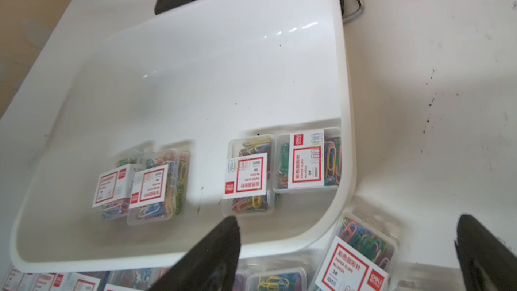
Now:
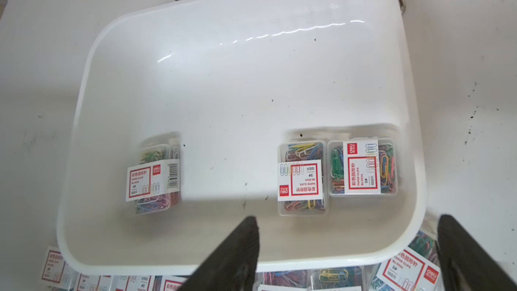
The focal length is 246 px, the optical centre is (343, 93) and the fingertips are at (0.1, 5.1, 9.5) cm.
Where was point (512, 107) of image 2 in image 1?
[474, 91]
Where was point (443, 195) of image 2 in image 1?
[400, 191]
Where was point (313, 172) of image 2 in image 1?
[258, 166]
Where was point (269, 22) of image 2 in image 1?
[237, 32]
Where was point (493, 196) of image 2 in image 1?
[455, 190]
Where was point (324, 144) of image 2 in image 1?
[272, 138]
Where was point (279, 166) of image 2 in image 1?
[227, 162]
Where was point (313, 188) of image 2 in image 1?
[257, 184]
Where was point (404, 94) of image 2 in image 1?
[344, 78]
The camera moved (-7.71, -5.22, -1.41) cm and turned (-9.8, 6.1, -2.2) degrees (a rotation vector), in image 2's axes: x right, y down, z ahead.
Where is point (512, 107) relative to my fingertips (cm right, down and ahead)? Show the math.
In image 1: (474, 91)
Lens distortion: small
With the camera's turn undone = (474, 91) rotated by (9.8, -6.1, 2.2) degrees = (444, 54)
Parallax in x = 444 - 512 = -68 px
Pixels from centre = 444 - 343 = 101 px
Depth = (focal length × move right - pixels from centre × move ahead) / parallax = (246 × (-7.71) - 101 × (-1.41)) / (-68) = (-1896.66 - (-142.41)) / (-68) = -1754.25 / (-68) = 25.8 cm
Right of the camera = (x - centre x) × depth / focal length = (512 - 343) × 25.8 / 246 = 17.7 cm
Down from the camera = (y - centre y) × depth / focal length = (107 - 93) × 25.8 / 246 = 1.5 cm
From the fingertips = (right, down, depth) - fingertips = (17.7, 1.5, 25.8) - (0.1, 5.1, 9.5) = (17.6, -3.6, 16.3) cm
Between the fingers? no
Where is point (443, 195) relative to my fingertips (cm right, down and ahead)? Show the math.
In image 1: (400, 191)
Lens distortion: small
With the camera's turn undone = (400, 191) rotated by (9.8, -6.1, 2.2) degrees = (368, 145)
Parallax in x = 368 - 443 = -75 px
Pixels from centre = 368 - 343 = 25 px
Depth = (focal length × move right - pixels from centre × move ahead) / parallax = (246 × (-7.71) - 25 × (-1.41)) / (-75) = (-1896.66 - (-35.25)) / (-75) = -1861.41 / (-75) = 24.8 cm
Right of the camera ≈ 10.1 cm
Down from the camera ≈ 9.7 cm
From the fingertips = (right, down, depth) - fingertips = (10.1, 9.7, 24.8) - (0.1, 5.1, 9.5) = (10.0, 4.6, 15.3) cm
Between the fingers? no
